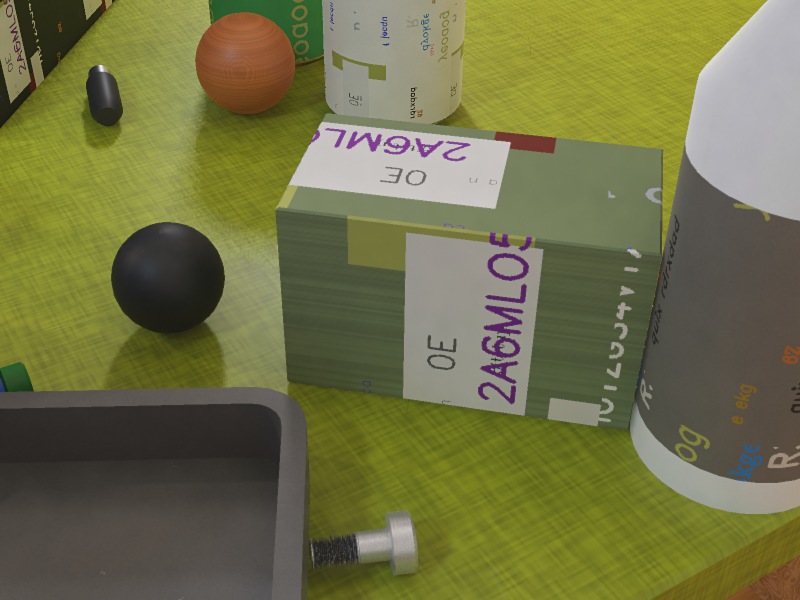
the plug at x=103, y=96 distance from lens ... 544 mm
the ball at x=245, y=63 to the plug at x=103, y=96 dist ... 76 mm
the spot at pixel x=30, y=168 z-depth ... 520 mm
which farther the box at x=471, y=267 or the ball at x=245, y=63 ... The ball
